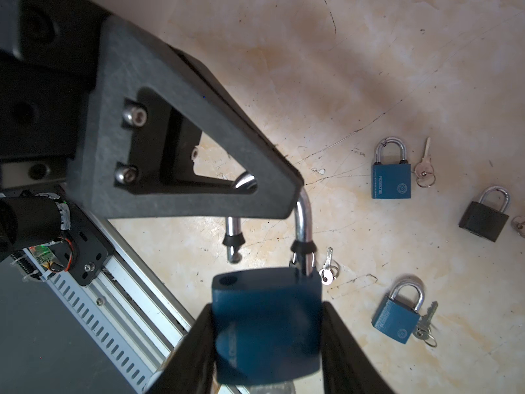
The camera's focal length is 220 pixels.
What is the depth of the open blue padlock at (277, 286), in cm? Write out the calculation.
Real size: about 4.2 cm
Edge pixels: (212, 291), (321, 283)
Size in the image = sqrt((321 - 212)^2 + (291 - 283)^2) = 109 px
Depth = focal length * real size / size in the image = 220 * 4.2 / 109 = 8.5 cm
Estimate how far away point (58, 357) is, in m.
0.333
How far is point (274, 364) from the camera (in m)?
0.085
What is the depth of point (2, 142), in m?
0.063
